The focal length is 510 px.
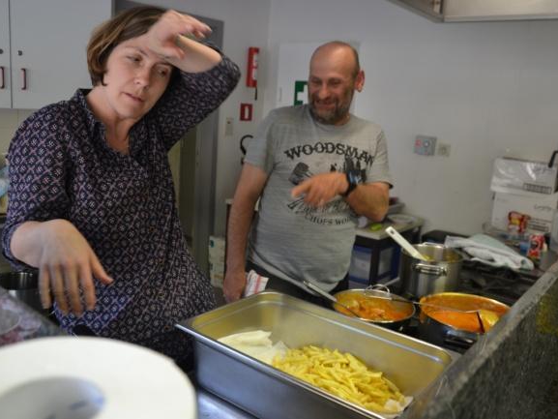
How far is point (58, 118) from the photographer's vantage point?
105cm

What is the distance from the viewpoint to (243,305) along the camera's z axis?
1.21 metres

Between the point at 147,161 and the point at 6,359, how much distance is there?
0.84 m

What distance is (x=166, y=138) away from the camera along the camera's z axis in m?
1.31

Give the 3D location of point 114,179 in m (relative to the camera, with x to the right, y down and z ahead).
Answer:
(-0.35, -0.06, 1.10)

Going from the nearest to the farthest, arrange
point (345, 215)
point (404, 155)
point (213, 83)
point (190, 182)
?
point (213, 83)
point (345, 215)
point (404, 155)
point (190, 182)

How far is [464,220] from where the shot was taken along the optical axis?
3.40m

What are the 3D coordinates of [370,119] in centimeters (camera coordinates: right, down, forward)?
(67, -66, 374)

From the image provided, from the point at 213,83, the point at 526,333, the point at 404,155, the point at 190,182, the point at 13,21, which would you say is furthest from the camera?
the point at 190,182

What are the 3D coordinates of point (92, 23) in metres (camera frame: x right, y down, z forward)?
(-1.11, -1.11, 3.05)

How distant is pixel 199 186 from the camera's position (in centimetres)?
417

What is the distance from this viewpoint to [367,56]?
12.2 ft

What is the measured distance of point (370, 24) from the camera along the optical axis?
12.1ft

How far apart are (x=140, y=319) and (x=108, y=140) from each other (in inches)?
15.6

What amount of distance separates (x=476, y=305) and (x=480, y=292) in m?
0.53

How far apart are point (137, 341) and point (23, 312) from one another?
1.89 ft

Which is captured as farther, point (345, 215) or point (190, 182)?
point (190, 182)

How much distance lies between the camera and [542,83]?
9.95ft

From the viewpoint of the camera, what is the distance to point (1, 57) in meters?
2.78

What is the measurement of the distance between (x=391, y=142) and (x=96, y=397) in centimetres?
347

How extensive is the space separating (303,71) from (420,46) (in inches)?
37.0

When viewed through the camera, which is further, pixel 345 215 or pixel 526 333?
pixel 345 215

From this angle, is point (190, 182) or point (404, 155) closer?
point (404, 155)
